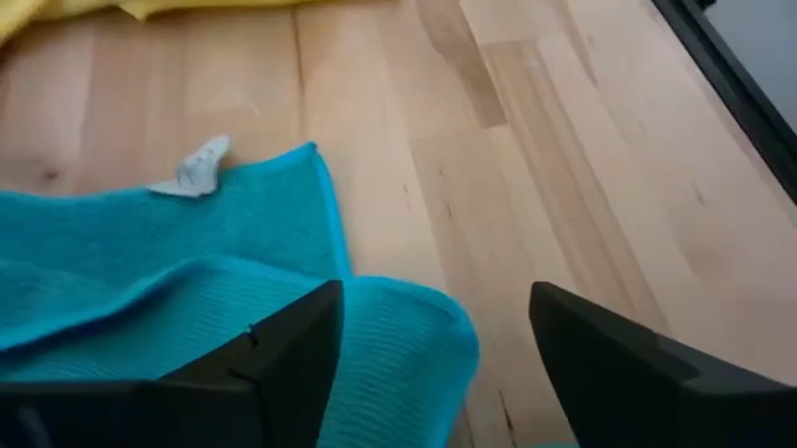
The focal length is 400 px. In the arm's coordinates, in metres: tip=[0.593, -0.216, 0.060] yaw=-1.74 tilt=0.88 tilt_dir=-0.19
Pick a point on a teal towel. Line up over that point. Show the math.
Teal towel: at (399, 329)
Spot straight below the gripper: (431, 326)
Error right in the picture ~ -0.011 m
Error up in the picture ~ -0.002 m
Picture right, in the arm's axes = (cos(yaw), sin(yaw)) = (cos(-1.74), sin(-1.74)) = (-0.168, -0.986)
Picture up, in the arm's axes = (-sin(yaw), cos(yaw)) = (0.986, -0.168)
Move = error right * picture right + error up * picture up = -0.011 * (-0.168, -0.986) + (-0.002) * (0.986, -0.168) = (0.000, 0.011) m
New position = tip + move = (0.593, -0.216) + (0.000, 0.011) = (0.593, -0.205) m
Distance to move = sqrt(0.000**2 + 0.011**2) = 0.011 m
Lined up before moving (within 0.02 m)? 0.011 < 0.02, so yes
